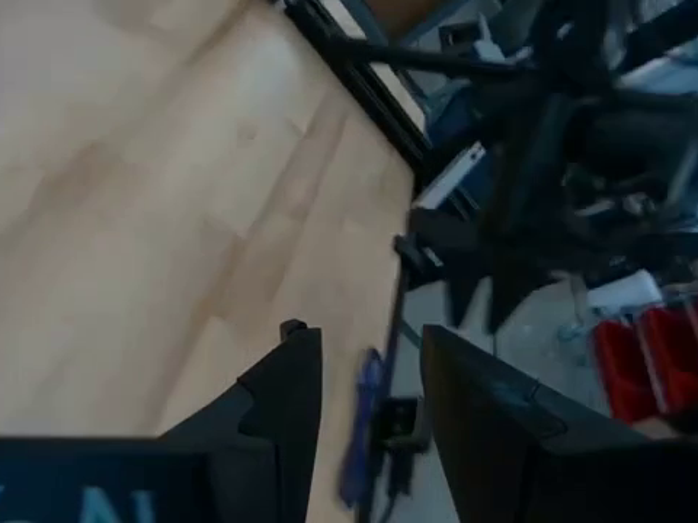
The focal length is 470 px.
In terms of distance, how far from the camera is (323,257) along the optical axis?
50.2cm

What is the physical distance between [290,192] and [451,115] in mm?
1825

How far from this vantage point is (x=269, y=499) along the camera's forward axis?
5.5cm

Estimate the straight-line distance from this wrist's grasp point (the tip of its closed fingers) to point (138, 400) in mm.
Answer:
245

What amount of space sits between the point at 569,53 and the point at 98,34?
368 mm

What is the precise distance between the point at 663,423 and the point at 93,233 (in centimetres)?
369.8

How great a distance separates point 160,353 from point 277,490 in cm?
29.0

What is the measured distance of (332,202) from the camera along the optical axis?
1.807 feet

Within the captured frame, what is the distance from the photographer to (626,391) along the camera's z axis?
332.6 cm

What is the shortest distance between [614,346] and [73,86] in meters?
3.995

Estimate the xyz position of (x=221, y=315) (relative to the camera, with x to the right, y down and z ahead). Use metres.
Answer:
(-0.101, 0.043, 0.371)

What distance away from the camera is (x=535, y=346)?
3226 mm

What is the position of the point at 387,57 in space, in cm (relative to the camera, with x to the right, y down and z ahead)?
(5.2, -27.9, 64.7)

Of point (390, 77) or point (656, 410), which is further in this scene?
point (656, 410)

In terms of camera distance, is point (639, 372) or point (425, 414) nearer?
point (425, 414)

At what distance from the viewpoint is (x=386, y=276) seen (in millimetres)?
584

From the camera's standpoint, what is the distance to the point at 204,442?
0.183ft

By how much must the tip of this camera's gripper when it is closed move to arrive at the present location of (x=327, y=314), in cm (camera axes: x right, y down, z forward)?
(-2.8, 3.3, 36.3)

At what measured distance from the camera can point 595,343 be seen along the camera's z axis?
12.047 feet

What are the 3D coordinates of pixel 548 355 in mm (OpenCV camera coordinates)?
(1420, 668, 3378)

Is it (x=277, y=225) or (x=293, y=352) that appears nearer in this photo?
(x=293, y=352)

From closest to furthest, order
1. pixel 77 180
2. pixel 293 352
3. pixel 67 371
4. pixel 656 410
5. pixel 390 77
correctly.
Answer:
pixel 293 352
pixel 67 371
pixel 77 180
pixel 390 77
pixel 656 410

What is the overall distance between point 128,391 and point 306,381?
0.860 ft

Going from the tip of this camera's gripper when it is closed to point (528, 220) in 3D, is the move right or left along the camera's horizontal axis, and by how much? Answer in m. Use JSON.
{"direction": "right", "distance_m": 0.130}

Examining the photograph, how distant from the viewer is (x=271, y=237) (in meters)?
0.449

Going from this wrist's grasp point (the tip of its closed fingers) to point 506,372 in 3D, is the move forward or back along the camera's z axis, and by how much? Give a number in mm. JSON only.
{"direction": "back", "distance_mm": 31}

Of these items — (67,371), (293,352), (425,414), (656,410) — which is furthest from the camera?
(656,410)
